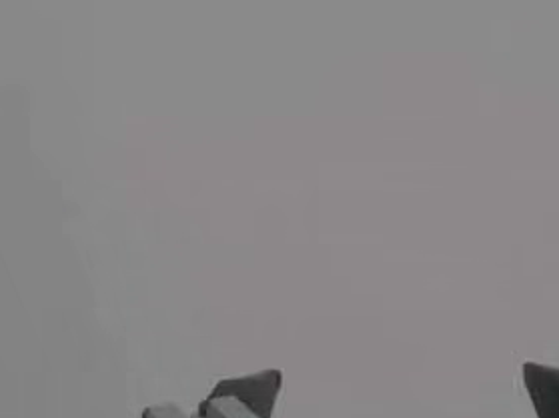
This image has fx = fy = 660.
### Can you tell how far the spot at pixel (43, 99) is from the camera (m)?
0.740 m

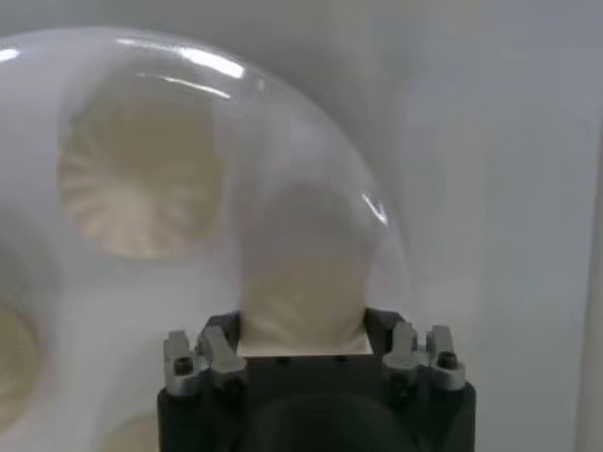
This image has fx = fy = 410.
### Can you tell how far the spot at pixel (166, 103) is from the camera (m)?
0.234 m

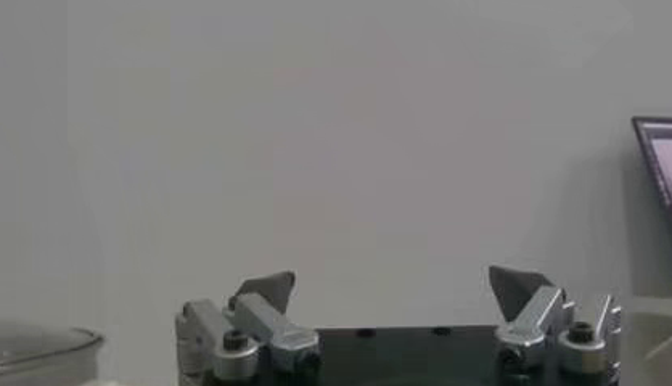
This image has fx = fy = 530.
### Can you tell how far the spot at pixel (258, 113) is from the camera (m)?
0.673 m

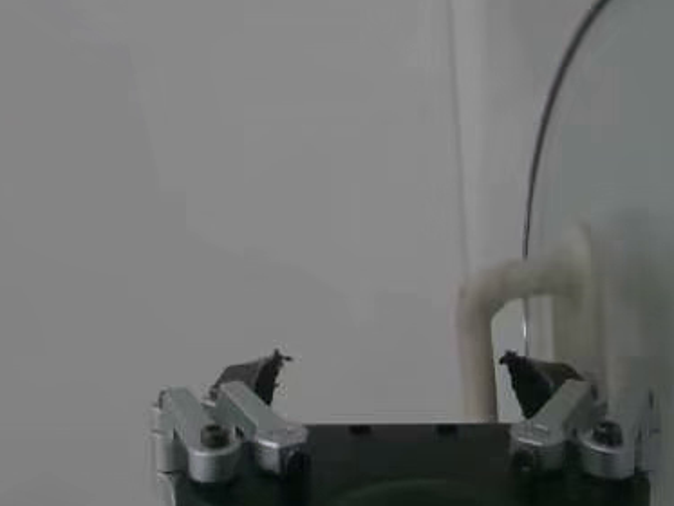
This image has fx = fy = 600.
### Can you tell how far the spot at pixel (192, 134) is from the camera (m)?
0.515 m

